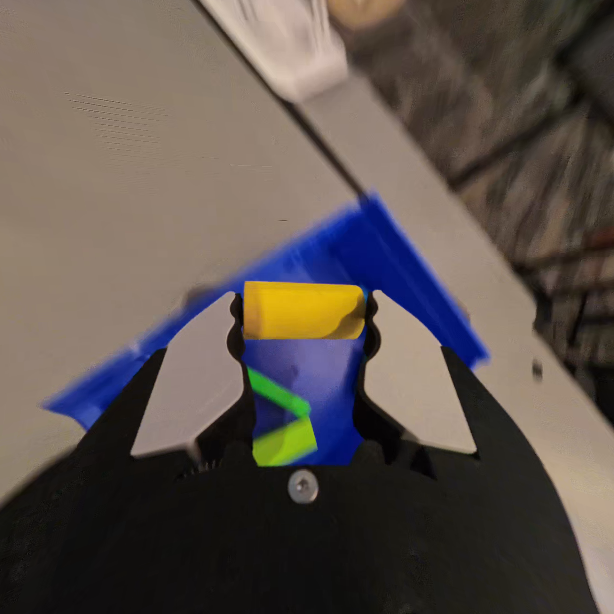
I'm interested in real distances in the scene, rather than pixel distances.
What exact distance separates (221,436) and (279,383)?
0.217 m

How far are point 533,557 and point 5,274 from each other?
13.37 inches

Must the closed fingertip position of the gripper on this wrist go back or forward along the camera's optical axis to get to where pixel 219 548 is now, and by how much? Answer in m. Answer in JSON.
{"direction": "back", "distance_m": 0.103}

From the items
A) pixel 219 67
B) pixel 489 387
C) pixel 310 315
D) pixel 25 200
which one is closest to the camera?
pixel 310 315

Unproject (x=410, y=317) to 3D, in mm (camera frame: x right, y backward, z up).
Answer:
(43, -106, -4)

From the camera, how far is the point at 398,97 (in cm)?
160.6

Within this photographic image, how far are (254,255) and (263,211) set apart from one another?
0.058 meters

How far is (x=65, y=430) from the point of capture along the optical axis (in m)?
0.209

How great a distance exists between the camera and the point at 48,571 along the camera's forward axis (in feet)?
0.142

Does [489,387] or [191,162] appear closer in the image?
[191,162]

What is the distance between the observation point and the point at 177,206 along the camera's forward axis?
0.275m

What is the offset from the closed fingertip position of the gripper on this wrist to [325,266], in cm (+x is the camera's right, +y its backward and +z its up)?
(2.5, -18.2, 4.5)

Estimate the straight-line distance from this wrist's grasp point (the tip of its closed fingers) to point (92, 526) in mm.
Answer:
115

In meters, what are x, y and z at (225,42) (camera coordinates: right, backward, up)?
(-0.107, -0.338, 0.347)

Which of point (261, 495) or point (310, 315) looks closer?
point (261, 495)

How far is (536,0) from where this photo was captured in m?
2.910

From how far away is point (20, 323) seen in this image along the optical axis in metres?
0.210

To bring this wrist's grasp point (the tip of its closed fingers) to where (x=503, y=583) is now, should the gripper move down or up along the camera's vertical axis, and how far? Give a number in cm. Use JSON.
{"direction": "down", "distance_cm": 4.9}

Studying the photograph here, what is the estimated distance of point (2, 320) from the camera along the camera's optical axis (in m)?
0.206

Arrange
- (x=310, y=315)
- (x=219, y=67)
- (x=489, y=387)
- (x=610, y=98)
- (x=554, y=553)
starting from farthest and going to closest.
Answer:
(x=610, y=98) → (x=489, y=387) → (x=219, y=67) → (x=310, y=315) → (x=554, y=553)

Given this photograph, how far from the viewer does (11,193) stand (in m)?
0.223

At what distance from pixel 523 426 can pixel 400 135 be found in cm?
55.2

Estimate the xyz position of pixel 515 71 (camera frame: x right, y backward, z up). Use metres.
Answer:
(1.884, -2.326, 2.123)

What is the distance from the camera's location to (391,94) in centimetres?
158.8

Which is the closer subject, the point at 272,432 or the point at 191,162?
the point at 272,432

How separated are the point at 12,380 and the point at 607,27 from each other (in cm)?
93.7

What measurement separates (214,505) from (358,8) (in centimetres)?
37.9
